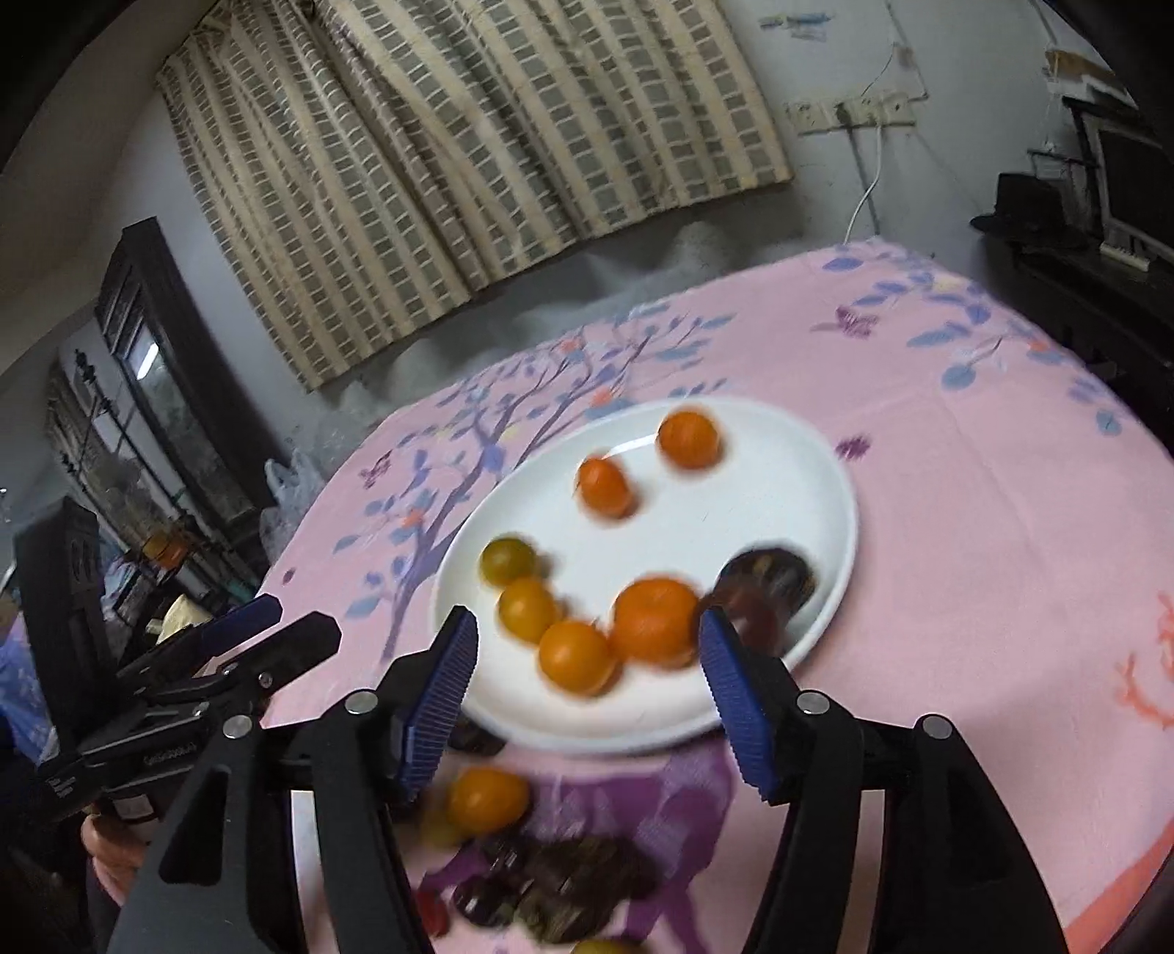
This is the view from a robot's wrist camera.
The camera is separated from the round orange at 577,657 by 7.7 in.
To fit around the round orange at 577,657, the fingers should spread 1.5 in.
In this image, the depth of the white plate at 780,485 is roughly 10.0 in.
